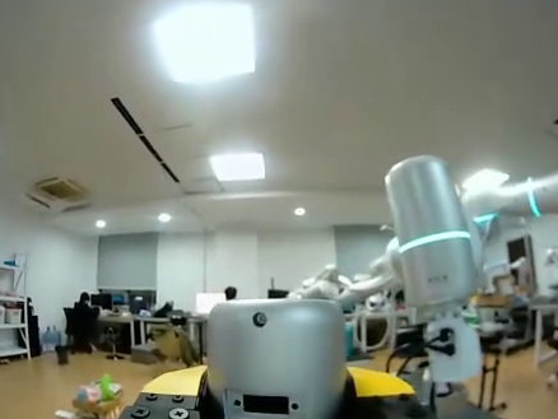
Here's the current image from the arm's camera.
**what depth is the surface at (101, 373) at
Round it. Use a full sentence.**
The distance from the camera to the surface at (101, 373) comes out to 257 centimeters.

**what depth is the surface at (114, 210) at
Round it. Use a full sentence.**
The distance from the camera to the surface at (114, 210) comes out to 384 centimeters.

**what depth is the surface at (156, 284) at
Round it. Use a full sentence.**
The distance from the camera to the surface at (156, 284) comes out to 444 centimeters.

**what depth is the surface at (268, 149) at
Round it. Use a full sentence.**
The distance from the camera to the surface at (268, 149) comes out to 292 centimeters.

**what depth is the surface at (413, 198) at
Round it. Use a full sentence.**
The distance from the camera to the surface at (413, 198) comes out to 30 centimeters.

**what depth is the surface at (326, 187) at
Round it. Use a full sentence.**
The distance from the camera to the surface at (326, 187) comes out to 387 centimeters.

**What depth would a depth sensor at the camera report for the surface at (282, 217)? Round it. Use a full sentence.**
The camera is separated from the surface at (282, 217) by 468 centimeters.

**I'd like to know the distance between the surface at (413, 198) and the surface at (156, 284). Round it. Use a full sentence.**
The distance from the surface at (413, 198) to the surface at (156, 284) is 498 centimeters.

